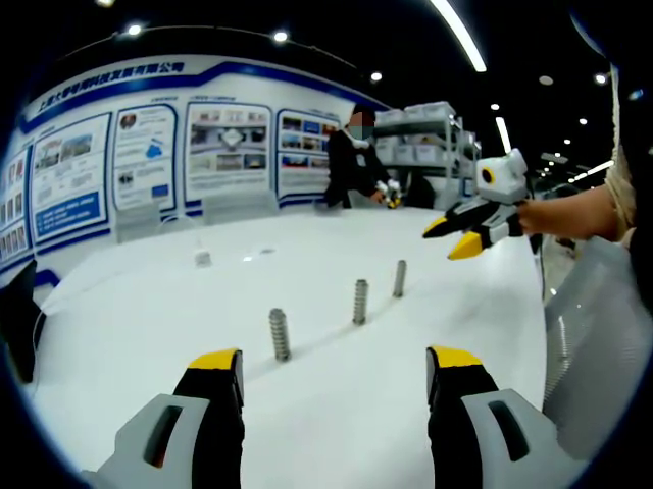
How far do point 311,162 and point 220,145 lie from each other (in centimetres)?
111.6

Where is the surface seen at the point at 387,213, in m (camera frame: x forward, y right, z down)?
(1.303, 0.353, -0.224)

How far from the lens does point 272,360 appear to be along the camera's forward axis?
19.3 centimetres

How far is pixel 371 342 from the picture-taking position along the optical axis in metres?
0.22

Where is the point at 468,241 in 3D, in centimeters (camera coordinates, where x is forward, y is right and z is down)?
(21.6, 16.2, -0.9)

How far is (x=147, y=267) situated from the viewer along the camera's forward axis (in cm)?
40.2

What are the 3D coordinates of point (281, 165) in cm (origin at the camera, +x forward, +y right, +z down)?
(224.0, -54.7, -93.3)

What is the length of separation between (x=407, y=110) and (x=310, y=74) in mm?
1331

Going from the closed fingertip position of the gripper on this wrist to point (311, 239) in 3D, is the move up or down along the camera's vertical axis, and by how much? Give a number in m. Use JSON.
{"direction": "up", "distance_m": 0.087}

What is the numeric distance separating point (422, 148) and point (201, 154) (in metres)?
2.51

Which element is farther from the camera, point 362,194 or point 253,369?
point 362,194

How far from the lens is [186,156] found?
1559 mm

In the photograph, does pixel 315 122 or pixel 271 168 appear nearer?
pixel 271 168

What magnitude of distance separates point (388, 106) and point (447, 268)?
3847mm

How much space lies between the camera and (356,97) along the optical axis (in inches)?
104.84

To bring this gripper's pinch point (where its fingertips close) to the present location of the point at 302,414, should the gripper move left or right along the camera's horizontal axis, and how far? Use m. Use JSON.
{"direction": "left", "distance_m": 0.026}

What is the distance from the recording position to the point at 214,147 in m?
1.72

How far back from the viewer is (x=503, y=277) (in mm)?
362

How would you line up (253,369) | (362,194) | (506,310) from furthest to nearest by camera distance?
(362,194), (506,310), (253,369)

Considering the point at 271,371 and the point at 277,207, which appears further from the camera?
the point at 277,207

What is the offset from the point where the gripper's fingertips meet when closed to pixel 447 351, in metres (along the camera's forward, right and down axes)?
(-0.024, 0.057, -0.005)

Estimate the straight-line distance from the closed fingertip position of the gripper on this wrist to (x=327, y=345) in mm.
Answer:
113

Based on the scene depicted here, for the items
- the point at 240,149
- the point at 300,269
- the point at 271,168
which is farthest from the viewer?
the point at 271,168

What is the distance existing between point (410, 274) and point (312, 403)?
32.0 centimetres

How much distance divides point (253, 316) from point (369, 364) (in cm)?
16.2

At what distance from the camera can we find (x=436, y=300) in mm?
303

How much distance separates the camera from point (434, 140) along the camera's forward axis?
130.97 inches
